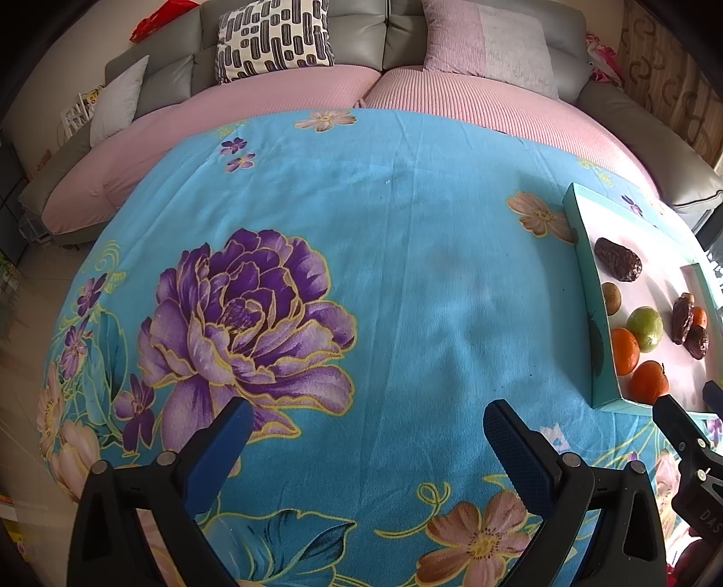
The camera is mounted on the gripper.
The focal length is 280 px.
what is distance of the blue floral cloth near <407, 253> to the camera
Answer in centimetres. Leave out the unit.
20.2
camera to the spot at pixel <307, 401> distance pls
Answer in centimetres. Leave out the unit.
15.4
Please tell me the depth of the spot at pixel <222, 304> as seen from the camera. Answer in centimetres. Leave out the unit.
18.3
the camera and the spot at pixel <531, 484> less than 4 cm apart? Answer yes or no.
No.
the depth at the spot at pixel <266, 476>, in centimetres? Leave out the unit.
13.1
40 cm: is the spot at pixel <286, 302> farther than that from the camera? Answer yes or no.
No.
